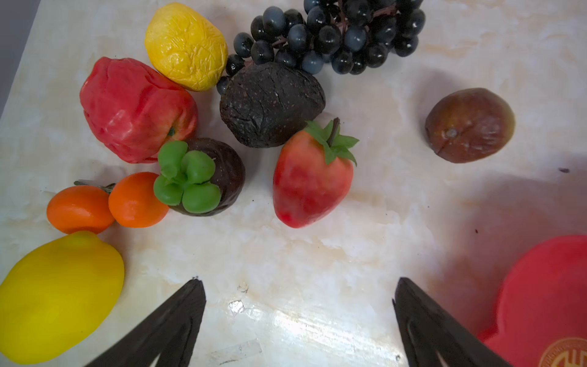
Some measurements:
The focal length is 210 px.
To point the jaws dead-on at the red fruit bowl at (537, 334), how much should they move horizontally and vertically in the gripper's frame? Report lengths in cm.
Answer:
14.9 centimeters right and 5.2 centimeters down
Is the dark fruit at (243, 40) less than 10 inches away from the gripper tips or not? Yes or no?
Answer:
yes
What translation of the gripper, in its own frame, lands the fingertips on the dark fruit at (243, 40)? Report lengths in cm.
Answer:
4.4 centimeters left, 10.5 centimeters up and 13.8 centimeters forward
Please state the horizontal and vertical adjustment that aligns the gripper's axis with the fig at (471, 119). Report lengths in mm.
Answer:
119 millimeters right and 57 millimeters up
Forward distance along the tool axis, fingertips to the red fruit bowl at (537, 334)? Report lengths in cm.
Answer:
0.9 centimeters
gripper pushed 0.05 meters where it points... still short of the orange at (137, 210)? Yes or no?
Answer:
yes
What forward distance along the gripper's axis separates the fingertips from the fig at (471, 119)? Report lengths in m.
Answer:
0.078 meters
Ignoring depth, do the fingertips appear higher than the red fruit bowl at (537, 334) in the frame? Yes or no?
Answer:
yes
